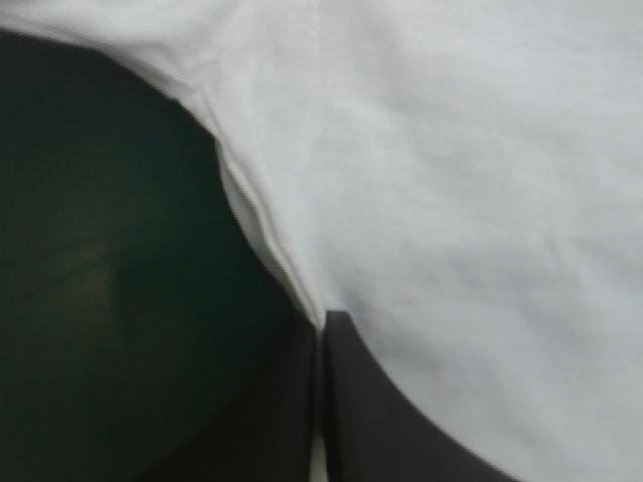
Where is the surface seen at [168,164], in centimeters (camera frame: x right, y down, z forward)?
(-3.4, -1.2, 11.3)

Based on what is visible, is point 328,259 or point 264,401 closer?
point 264,401

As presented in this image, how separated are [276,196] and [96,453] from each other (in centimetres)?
8.1

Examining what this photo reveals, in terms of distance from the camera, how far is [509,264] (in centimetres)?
11.9

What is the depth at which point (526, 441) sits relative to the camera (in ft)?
0.423

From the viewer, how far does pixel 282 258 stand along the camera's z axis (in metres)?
0.114

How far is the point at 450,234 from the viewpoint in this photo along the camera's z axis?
116 millimetres

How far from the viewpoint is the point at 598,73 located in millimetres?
112

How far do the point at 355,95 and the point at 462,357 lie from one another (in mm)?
69

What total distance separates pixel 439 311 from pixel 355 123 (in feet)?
0.163

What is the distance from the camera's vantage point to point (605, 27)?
0.110m

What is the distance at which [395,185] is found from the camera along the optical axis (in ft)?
0.377

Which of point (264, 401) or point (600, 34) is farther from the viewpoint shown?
point (600, 34)

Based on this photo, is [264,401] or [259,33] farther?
[259,33]

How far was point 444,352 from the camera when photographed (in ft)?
0.402

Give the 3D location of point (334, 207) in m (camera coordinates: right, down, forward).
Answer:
(0.004, -0.002, 0.116)

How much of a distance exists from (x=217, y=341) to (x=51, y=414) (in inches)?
1.81

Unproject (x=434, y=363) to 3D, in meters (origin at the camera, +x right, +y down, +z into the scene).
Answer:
(0.029, 0.036, 0.123)

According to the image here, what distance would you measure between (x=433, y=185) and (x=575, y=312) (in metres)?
0.048

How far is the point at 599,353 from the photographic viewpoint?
4.92 inches
